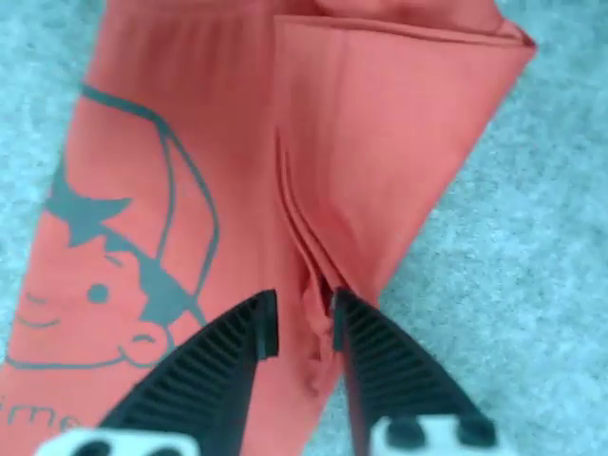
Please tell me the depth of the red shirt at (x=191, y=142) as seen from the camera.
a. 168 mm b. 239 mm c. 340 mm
a.
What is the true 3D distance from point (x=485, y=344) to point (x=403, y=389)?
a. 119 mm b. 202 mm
a.
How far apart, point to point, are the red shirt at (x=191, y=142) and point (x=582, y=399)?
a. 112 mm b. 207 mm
b.
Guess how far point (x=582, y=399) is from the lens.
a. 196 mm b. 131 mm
a.
